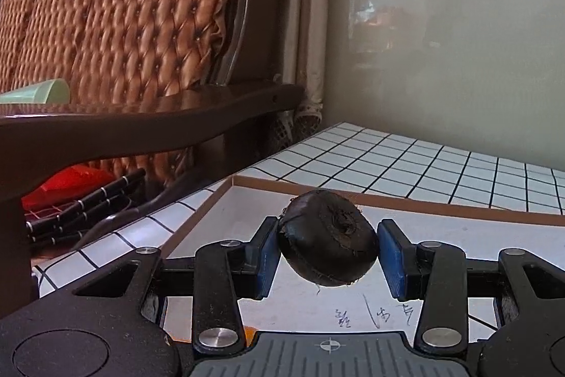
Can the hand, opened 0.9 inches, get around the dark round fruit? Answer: No
